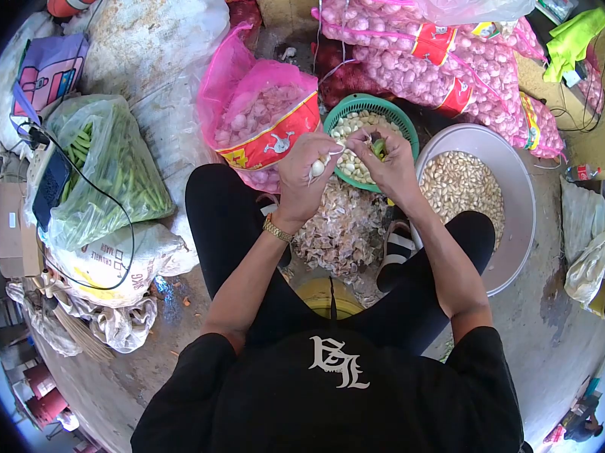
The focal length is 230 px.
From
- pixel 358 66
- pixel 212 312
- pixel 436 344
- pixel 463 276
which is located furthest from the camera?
pixel 358 66

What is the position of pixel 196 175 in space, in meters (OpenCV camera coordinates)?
(-0.185, -0.088, 0.368)

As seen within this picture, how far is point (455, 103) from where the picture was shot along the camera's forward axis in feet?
1.88

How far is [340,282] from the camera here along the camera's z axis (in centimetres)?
79.6

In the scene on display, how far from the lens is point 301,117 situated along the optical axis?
50.2cm

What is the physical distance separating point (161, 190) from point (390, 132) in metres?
0.46

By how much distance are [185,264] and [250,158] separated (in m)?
0.38

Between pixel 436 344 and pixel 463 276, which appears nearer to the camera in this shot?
pixel 463 276

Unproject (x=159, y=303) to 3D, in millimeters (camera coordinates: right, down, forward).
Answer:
(-650, 343, 868)

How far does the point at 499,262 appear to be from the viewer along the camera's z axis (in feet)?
2.18

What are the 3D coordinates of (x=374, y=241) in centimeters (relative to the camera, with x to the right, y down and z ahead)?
(24.8, 5.2, 78.5)

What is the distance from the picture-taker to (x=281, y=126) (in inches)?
20.00

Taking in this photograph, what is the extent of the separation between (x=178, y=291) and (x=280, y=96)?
2.714 ft

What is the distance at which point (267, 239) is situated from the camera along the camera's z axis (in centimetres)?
32.5

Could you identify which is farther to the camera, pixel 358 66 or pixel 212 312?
pixel 358 66

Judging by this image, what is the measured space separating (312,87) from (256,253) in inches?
16.75

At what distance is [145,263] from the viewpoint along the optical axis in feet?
1.37

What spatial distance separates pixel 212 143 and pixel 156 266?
0.31m

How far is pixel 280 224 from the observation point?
32.8cm

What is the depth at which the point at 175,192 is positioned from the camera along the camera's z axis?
1.647 ft

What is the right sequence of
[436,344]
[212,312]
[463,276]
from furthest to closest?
[436,344] > [212,312] > [463,276]

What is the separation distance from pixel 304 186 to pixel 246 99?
0.38 m
